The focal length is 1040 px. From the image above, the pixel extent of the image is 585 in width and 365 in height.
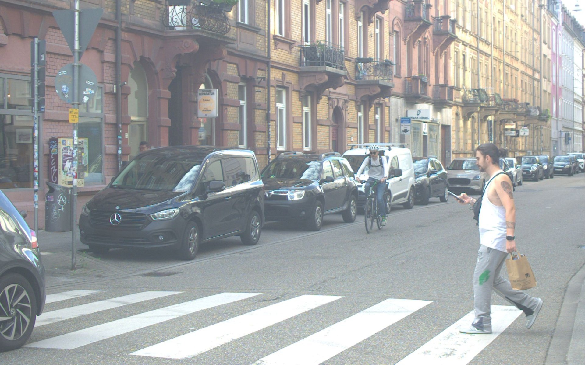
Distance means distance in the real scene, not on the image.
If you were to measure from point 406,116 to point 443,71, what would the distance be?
858cm

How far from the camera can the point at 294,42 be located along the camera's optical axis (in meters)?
34.1

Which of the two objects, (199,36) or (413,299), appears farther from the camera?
(199,36)

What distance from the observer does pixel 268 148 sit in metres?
32.2

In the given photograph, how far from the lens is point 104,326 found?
31.7 feet

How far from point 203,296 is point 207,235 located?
16.4 ft

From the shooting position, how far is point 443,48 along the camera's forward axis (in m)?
54.2

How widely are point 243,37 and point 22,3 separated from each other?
10945 mm

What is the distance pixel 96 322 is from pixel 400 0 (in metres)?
34.7

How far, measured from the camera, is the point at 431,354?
8.34 meters

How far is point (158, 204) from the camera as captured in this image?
16.5 metres

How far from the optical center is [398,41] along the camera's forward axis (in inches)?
1817

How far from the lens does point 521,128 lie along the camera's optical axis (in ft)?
249

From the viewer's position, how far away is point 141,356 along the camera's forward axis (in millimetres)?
8093

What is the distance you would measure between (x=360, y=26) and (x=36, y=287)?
111 feet

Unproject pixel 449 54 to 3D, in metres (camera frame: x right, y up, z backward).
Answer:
(8.49, 6.63, -55.88)

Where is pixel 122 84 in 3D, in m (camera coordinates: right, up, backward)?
(-3.83, 2.14, -23.86)

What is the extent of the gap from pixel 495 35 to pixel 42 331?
6451cm

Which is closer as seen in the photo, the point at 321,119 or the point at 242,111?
the point at 242,111

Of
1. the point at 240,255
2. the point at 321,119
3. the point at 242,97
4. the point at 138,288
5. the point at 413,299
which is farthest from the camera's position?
the point at 321,119

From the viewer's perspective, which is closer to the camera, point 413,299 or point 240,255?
point 413,299

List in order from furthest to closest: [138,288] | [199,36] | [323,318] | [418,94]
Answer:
[418,94] → [199,36] → [138,288] → [323,318]

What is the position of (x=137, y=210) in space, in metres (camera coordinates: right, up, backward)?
(-2.38, -0.50, -16.23)
